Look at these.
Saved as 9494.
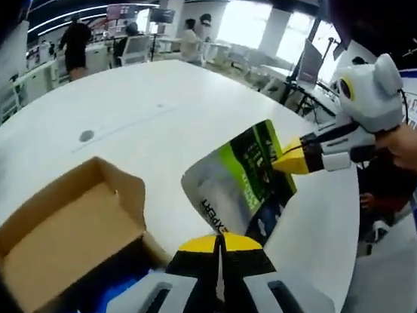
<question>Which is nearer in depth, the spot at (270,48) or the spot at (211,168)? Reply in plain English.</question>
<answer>The spot at (211,168), I think.</answer>
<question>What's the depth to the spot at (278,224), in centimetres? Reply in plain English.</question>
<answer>Roughly 21.8 cm.</answer>
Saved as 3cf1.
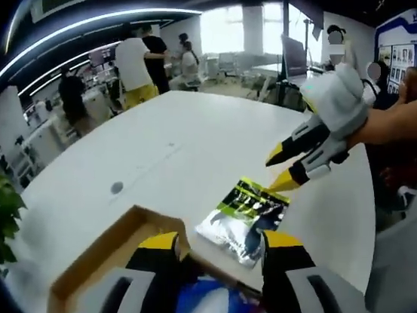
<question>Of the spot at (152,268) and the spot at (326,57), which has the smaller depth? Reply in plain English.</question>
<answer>Pretty sure it's the spot at (152,268).</answer>
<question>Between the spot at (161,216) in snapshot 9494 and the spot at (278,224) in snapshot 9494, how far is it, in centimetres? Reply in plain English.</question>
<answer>approx 17.8 cm</answer>
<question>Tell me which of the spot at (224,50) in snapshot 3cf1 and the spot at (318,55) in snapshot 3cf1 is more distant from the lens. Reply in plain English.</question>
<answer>I'd go with the spot at (224,50) in snapshot 3cf1.</answer>
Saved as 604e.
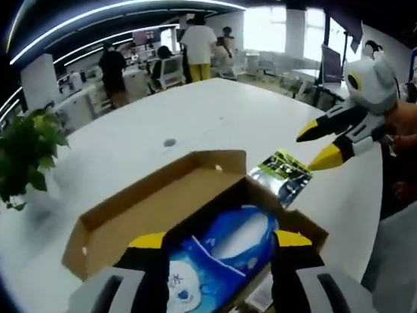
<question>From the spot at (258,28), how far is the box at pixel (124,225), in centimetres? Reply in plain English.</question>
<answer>Around 574.7 cm.</answer>
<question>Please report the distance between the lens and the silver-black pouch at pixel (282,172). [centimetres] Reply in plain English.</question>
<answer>Maybe 34.8 cm.</answer>
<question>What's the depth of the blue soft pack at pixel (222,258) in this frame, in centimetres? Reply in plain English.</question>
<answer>It's 17.4 cm away.</answer>
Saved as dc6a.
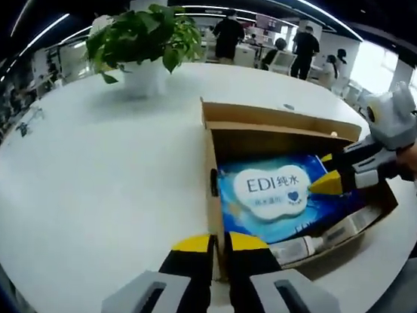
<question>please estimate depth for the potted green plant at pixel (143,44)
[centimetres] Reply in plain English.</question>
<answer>Looks like 30.1 cm.</answer>
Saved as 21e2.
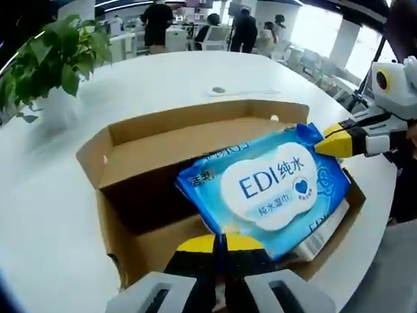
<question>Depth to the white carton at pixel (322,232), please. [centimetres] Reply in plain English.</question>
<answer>The depth is 13.1 cm.</answer>
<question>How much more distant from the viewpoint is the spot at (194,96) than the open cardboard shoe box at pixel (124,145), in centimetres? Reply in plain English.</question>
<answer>The gap is 17.6 cm.</answer>
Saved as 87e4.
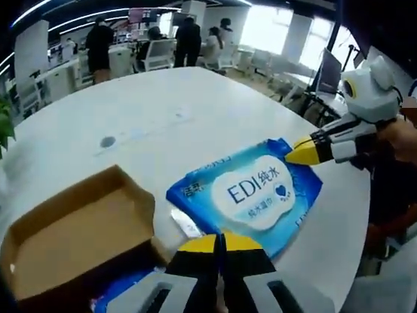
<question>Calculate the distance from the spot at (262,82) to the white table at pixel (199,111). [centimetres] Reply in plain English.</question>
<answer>Roughly 403.2 cm in a straight line.</answer>
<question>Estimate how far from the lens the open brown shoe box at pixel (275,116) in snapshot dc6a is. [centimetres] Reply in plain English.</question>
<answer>33.5 cm from the camera.</answer>
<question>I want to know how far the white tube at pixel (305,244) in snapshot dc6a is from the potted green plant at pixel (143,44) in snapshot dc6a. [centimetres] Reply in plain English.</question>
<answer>Estimated: 50.1 cm.</answer>
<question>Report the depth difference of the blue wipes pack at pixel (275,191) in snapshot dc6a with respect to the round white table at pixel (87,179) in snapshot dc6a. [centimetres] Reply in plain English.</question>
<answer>Looks like -3.6 cm.</answer>
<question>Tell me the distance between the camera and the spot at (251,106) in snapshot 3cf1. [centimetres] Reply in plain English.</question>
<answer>Depth: 68.2 cm.</answer>
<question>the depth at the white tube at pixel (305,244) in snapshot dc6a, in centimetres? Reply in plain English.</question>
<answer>The white tube at pixel (305,244) in snapshot dc6a sits about 13.9 cm away.</answer>
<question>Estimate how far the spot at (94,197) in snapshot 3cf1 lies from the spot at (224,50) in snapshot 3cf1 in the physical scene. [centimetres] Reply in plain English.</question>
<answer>About 516.9 cm apart.</answer>
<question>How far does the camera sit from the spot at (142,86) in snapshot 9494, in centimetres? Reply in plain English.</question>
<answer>It's 50.2 cm away.</answer>
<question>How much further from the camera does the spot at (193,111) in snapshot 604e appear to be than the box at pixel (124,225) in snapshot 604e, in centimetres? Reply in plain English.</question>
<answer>The spot at (193,111) in snapshot 604e is farther by 41.5 cm.</answer>
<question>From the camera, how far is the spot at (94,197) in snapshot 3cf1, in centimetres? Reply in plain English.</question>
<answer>Around 33.9 cm.</answer>
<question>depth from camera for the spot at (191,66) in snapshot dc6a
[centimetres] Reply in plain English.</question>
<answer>Depth: 80.3 cm.</answer>
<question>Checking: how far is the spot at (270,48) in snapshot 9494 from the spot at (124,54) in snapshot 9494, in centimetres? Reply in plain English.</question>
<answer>Around 386.0 cm.</answer>
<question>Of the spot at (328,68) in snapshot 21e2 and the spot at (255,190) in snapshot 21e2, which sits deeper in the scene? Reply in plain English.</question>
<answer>That's the spot at (328,68) in snapshot 21e2.</answer>
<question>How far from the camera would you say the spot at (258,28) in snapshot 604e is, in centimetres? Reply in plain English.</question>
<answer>Around 372.5 cm.</answer>
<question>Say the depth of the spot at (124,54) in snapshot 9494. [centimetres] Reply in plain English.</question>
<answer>The spot at (124,54) in snapshot 9494 sits about 172.2 cm away.</answer>
